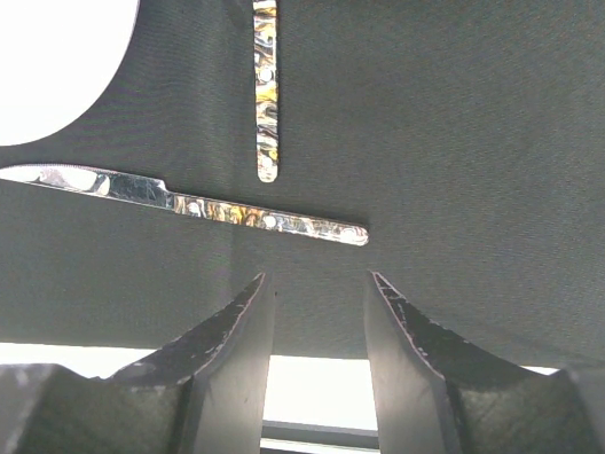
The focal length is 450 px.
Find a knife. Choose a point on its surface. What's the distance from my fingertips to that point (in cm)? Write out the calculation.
Where the fingertips would meet: at (317, 283), depth: about 14.9 cm
Knife: at (111, 185), depth: about 26.7 cm
Ahead = object depth - fingertip depth = 26.7 - 14.9 = 11.8 cm
Right of the fingertips: about -12.5 cm
Down from the fingertips: about -4.5 cm
Straight-line distance = sqrt(ahead^2 + right^2 + down^2) = sqrt(11.8^2 + (-12.5)^2 + (-4.5)^2) = 17.8 cm
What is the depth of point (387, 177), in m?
0.25
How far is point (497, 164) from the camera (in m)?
0.24
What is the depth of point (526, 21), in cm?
21.0
